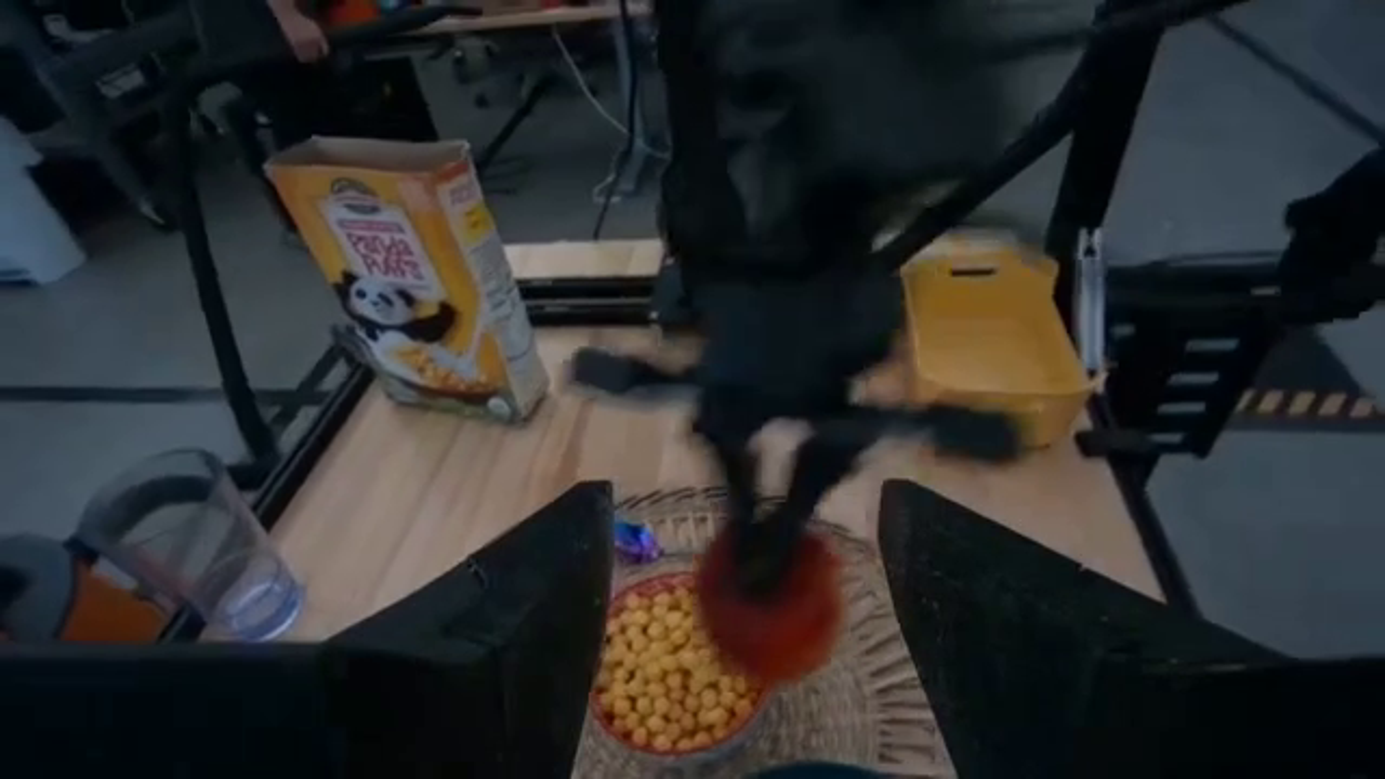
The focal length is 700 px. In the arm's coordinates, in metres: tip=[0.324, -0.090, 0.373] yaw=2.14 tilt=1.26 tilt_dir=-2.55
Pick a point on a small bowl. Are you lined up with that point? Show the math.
Small bowl: pixel (665, 583)
Spot straight below the gripper: below the picture
Gap right in the picture: about -0.051 m
Gap up in the picture: about 0.221 m
Picture right, in the arm's axes = (cos(yaw), sin(yaw)) = (cos(2.14), sin(2.14)) = (-0.539, 0.842)
Picture up, in the arm's axes = (-sin(yaw), cos(yaw)) = (-0.842, -0.539)
Move = gap right * picture right + gap up * picture up = -0.051 * (-0.539, 0.842) + 0.221 * (-0.842, -0.539) = (-0.159, -0.162) m
New position = tip + move = (0.324, -0.090) + (-0.159, -0.162) = (0.165, -0.252) m
Length of the move = sqrt((-0.159)^2 + (-0.162)^2) = 0.227 m
Lined up (within 0.02 m)? 0.227 >= 0.02, so no
